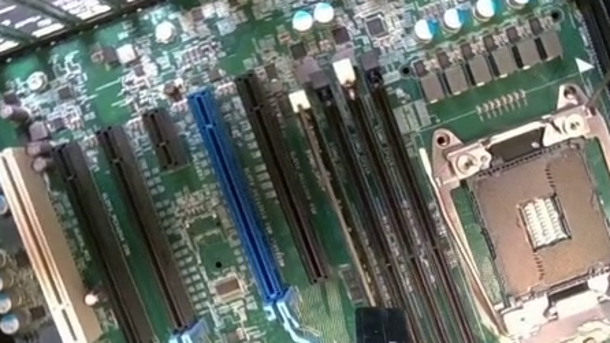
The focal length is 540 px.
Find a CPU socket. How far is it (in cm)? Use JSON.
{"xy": [540, 227], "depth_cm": 22.6}
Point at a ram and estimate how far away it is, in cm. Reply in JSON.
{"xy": [335, 193], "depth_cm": 22.6}
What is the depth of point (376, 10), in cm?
22.4
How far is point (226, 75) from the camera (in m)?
0.226
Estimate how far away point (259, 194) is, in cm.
22.8
